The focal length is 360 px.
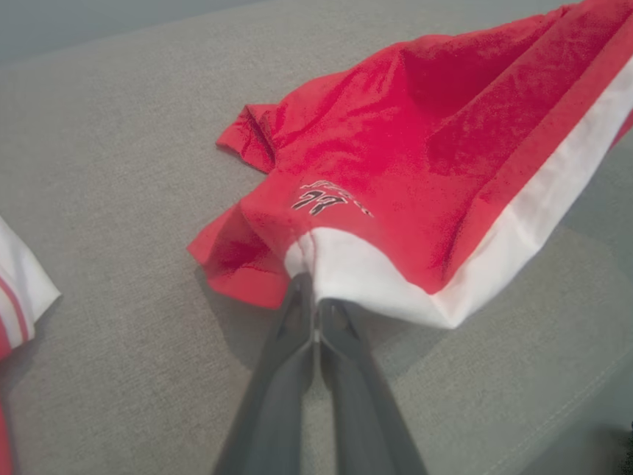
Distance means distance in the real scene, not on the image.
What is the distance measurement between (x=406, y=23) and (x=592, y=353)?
14.10 inches

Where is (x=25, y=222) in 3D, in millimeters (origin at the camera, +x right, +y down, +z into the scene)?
(-188, -9, 233)

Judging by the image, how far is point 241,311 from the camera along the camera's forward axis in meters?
0.221

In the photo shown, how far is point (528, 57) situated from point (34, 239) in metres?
0.321

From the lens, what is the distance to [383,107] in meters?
0.291

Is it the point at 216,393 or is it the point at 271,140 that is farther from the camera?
the point at 271,140

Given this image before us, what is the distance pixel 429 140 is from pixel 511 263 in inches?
5.56

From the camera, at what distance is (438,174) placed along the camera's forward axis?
0.261 metres

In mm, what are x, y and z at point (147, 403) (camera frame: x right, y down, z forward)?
(-91, 89, 196)

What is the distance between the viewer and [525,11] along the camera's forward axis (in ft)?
1.473

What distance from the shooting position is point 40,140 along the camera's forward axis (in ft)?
0.874

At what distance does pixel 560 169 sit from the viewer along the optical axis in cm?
16.5

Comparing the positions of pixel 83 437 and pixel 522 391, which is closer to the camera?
pixel 83 437

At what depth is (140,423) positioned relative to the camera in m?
0.192

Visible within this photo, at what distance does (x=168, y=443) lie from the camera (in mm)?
191

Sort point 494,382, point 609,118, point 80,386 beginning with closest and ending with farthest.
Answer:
1. point 609,118
2. point 80,386
3. point 494,382

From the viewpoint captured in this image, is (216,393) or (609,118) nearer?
(609,118)

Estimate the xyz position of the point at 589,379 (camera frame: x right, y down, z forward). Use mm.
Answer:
(193, 101, 251)

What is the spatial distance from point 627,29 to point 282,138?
0.675 feet

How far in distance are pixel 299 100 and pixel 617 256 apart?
0.287 metres

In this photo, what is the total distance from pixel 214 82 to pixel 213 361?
0.230m

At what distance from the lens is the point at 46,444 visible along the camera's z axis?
0.183 m

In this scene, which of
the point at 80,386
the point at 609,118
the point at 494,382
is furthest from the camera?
the point at 494,382
